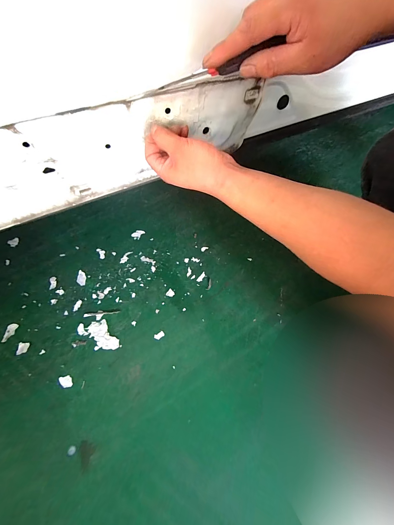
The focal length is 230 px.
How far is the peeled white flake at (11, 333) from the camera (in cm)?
64.4
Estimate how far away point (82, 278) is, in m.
0.73
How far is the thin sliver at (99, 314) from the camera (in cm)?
67.0
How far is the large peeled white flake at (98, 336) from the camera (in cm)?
63.7
